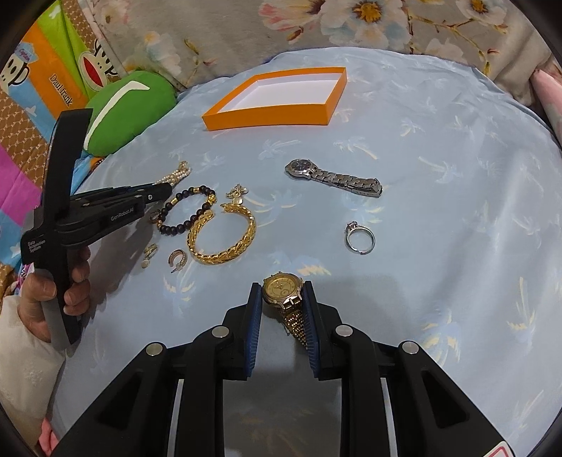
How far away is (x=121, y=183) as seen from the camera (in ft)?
1.04

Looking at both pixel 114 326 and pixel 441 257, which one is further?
pixel 114 326

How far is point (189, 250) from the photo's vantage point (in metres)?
0.18

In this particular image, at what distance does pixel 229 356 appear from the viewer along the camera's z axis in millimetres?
65

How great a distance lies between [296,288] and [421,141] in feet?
0.74

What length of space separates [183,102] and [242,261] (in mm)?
515

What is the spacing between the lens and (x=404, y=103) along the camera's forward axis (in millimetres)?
268

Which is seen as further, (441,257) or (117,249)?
(117,249)

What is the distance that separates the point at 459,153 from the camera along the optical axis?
17.8cm

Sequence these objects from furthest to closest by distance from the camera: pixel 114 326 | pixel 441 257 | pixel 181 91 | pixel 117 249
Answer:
pixel 181 91 → pixel 117 249 → pixel 114 326 → pixel 441 257

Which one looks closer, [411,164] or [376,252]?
[376,252]

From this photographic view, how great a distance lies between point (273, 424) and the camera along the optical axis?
8.3cm

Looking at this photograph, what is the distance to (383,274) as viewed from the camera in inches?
4.98

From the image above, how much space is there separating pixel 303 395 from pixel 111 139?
729mm

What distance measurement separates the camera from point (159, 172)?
0.953ft

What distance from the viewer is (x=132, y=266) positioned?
0.18 meters

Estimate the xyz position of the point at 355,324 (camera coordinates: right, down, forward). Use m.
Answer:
(0.043, 0.054, 0.112)

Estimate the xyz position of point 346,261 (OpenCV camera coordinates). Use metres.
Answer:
(0.043, 0.021, 0.139)

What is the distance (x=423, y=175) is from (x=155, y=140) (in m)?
0.50

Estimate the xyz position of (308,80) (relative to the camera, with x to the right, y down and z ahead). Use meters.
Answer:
(0.058, -0.313, 0.387)

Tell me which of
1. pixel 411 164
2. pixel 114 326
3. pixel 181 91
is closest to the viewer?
pixel 114 326

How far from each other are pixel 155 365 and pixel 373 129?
292 mm

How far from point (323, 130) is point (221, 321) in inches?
9.39
